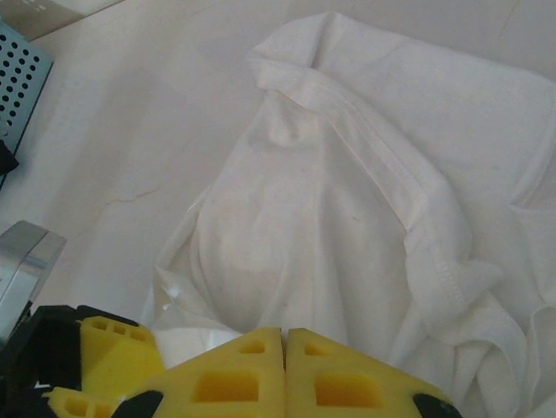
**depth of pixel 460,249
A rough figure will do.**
0.22 m from the camera.

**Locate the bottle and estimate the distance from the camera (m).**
I can't spot any bottle.

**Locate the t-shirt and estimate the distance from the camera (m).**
304,196, 0.23 m

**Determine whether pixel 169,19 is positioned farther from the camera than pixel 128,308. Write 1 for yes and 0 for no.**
1

